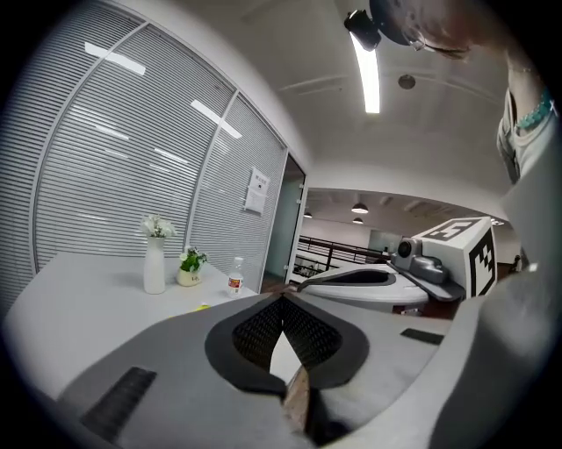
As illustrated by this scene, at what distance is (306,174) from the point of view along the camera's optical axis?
2.739 metres

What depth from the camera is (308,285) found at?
111 millimetres

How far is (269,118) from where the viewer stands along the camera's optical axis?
147.3cm

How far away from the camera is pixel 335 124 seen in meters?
2.397

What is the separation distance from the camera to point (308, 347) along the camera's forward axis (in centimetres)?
6.5

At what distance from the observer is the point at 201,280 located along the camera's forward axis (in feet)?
2.109

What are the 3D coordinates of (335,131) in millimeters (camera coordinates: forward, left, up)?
(2595, -1273, 2245)

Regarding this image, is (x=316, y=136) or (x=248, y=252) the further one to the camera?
(x=316, y=136)

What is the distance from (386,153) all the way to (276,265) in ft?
10.916

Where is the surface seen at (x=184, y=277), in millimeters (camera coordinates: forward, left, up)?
(532, 467, -249)

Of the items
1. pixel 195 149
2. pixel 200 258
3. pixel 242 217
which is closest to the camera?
pixel 200 258

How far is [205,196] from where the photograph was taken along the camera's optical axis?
1.037 m

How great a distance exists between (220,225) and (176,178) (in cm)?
57.7

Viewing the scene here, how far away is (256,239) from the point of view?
1.709m

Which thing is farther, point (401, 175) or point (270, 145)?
point (401, 175)

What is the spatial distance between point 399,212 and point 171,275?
245.73 inches

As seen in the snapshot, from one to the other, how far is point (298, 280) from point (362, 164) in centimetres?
288.8
